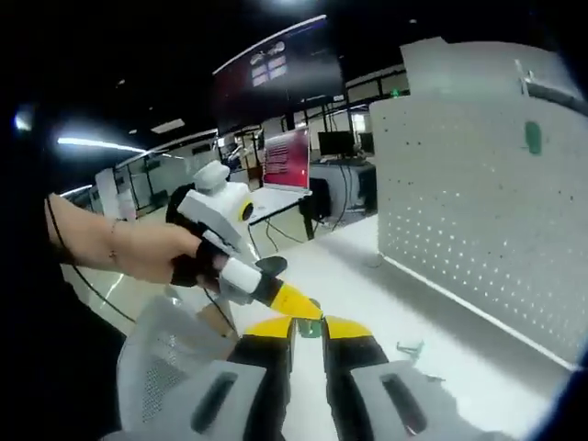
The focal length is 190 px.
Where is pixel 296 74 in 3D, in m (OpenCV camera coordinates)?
(-0.031, -0.492, 0.493)

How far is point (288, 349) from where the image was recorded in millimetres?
69

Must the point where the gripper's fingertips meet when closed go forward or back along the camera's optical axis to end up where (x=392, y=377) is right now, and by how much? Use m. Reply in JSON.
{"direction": "back", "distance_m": 0.081}

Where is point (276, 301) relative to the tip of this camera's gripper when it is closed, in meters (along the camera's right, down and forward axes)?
(-0.037, 0.009, 0.028)

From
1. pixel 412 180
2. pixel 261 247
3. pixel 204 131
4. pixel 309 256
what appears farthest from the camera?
pixel 204 131

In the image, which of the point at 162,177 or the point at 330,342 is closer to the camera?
the point at 330,342

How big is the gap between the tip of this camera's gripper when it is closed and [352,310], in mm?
243

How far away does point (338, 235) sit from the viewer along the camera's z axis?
61.5 cm

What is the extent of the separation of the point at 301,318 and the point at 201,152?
591.7 centimetres

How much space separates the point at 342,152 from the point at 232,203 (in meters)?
2.873

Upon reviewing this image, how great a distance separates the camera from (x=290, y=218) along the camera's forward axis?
2.966m

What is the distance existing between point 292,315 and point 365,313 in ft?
0.715

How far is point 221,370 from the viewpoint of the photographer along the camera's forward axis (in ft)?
0.160

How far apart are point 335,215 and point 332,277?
2.228 m

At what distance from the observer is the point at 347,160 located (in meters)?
2.586

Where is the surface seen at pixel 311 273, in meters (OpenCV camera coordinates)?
(0.015, 0.115, 0.462)

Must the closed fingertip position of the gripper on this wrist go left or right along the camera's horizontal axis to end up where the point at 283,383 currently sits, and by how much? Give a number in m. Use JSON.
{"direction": "left", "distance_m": 0.019}

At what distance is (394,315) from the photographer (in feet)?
0.979

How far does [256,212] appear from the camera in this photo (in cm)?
62.7

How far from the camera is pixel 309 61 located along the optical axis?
45.2 centimetres

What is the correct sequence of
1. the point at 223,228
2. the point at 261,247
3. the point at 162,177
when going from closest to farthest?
the point at 223,228
the point at 261,247
the point at 162,177

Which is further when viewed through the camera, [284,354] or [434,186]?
[434,186]

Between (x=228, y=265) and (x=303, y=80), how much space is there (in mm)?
605

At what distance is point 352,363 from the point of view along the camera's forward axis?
0.060 meters

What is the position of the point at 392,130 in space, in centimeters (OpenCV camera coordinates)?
(16.7, -18.2, 31.5)

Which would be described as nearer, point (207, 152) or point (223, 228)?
point (223, 228)

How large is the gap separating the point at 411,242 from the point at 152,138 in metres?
6.280
